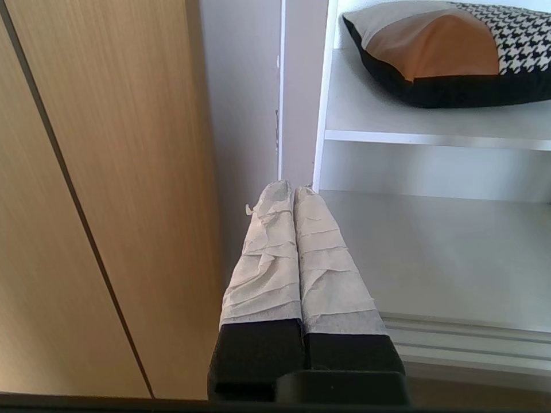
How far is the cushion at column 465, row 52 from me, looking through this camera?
622 millimetres
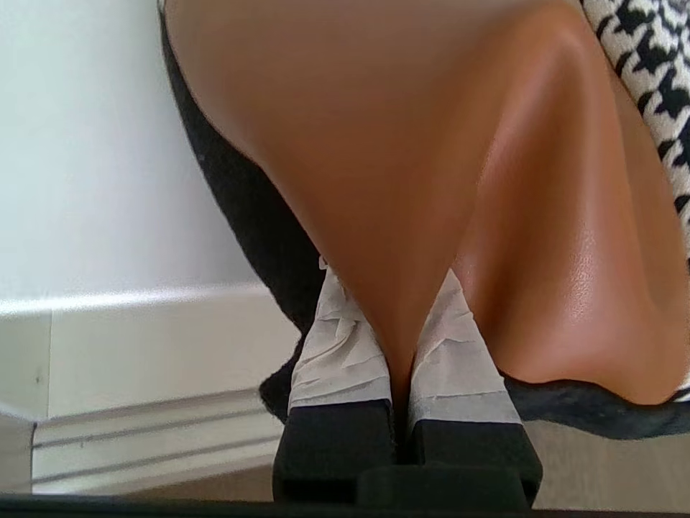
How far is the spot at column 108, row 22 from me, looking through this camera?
323 millimetres
